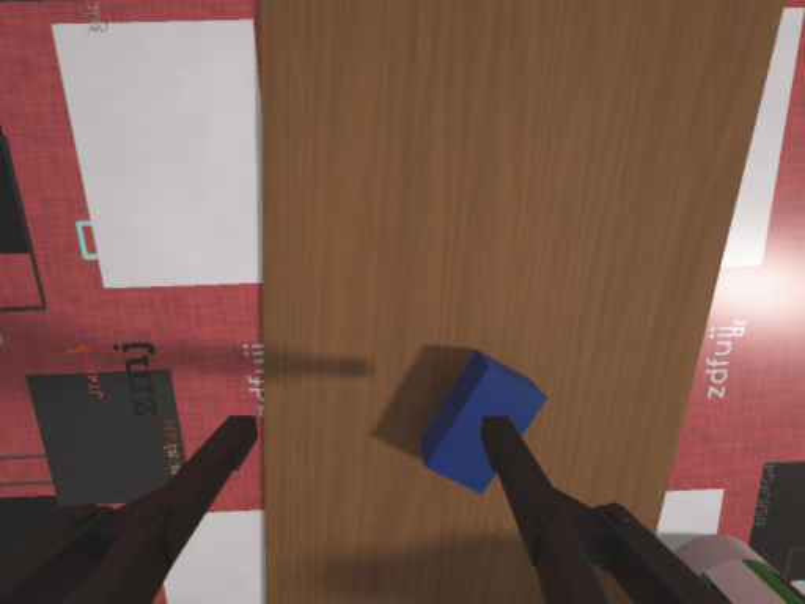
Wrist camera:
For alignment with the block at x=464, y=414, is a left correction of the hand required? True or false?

false

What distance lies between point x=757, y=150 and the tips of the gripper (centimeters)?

About 20.4cm straight-line.

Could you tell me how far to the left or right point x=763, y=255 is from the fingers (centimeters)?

Around 18.1cm to the right.

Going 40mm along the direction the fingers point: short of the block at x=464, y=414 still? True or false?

false

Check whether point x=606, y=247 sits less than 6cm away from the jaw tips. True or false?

false

